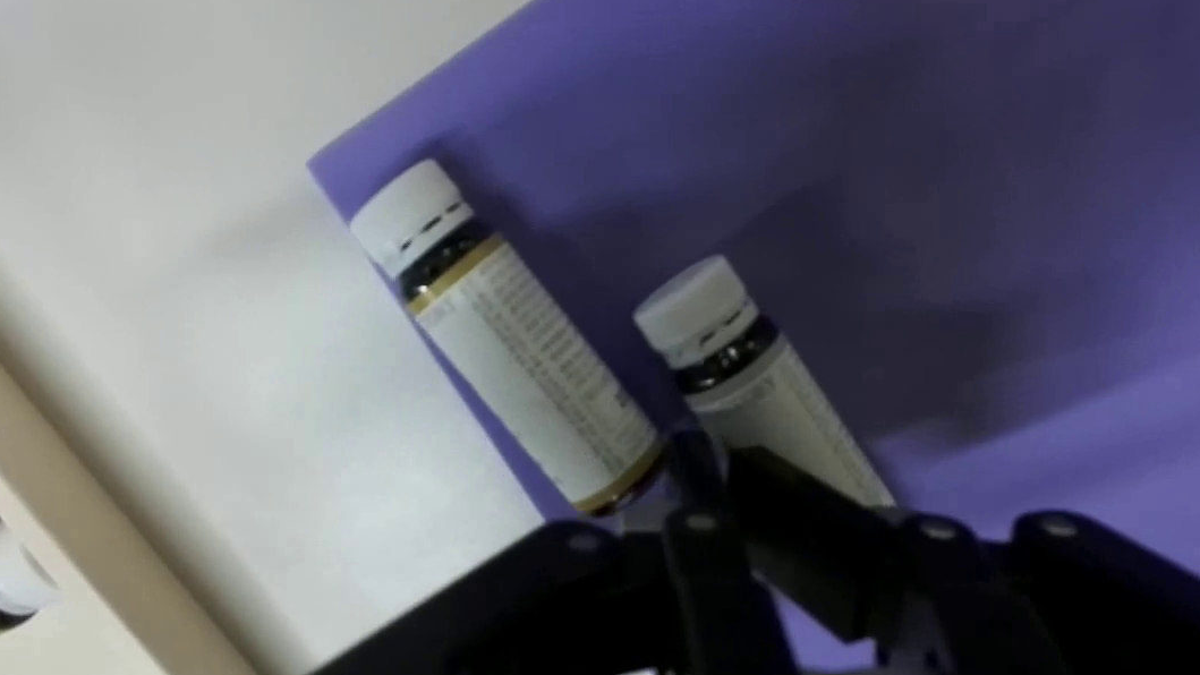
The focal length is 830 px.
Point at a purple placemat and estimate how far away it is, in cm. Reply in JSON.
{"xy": [1041, 213], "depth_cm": 17.3}
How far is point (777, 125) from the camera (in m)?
0.170
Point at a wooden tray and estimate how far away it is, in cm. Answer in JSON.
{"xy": [23, 455], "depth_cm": 17.8}
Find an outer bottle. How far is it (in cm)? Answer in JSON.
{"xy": [532, 359], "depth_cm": 16.4}
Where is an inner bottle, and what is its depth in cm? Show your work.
Pixel: (781, 406)
Opposite edges: (714, 437), (809, 373)
Size in the image = √((809 - 714)² + (437 - 373)²) = 115 px
Real size ≈ 2.2 cm
Depth = focal length · real size / size in the image = 830 · 2.2 / 115 = 15.9 cm
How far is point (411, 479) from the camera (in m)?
0.194
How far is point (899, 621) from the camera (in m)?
0.097
